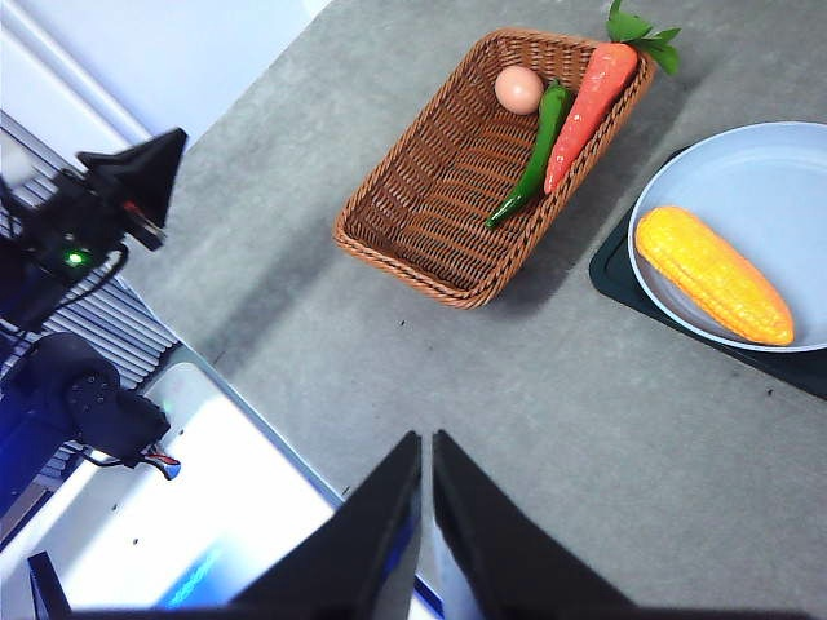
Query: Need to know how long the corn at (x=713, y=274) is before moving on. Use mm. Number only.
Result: 134
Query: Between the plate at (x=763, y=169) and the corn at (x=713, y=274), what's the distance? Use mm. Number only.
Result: 130
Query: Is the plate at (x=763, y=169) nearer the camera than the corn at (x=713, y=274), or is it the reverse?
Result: corn
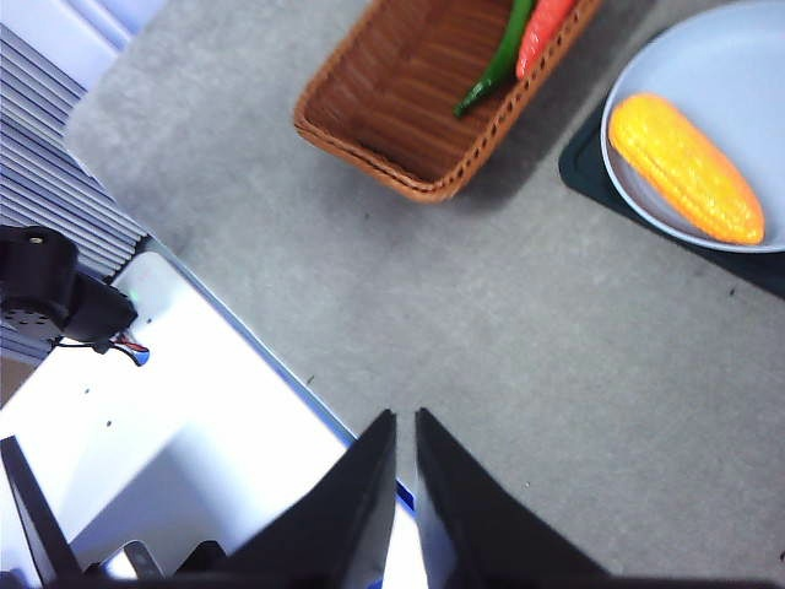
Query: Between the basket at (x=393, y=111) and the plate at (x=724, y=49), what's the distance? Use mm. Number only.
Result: 280
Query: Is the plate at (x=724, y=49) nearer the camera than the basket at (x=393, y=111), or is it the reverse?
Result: plate
